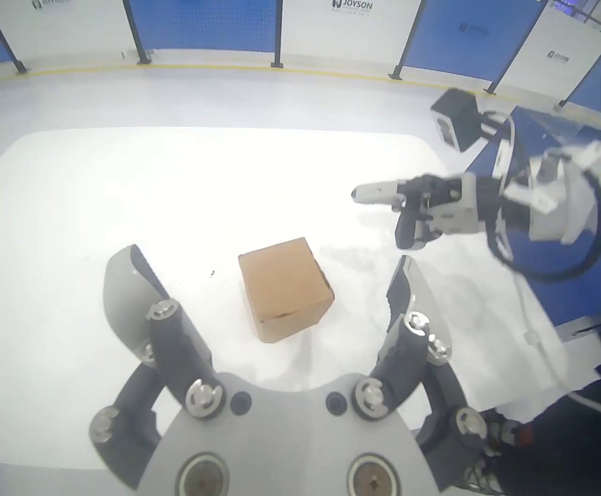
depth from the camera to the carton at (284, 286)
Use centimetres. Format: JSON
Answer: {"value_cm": 23.0}
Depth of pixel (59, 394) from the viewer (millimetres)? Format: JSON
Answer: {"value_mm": 220}
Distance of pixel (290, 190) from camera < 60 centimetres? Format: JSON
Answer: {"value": true}
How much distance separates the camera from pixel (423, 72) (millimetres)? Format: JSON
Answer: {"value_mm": 2643}
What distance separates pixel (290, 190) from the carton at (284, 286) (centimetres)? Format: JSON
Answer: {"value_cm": 24.9}
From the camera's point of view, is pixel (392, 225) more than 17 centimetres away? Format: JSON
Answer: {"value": true}
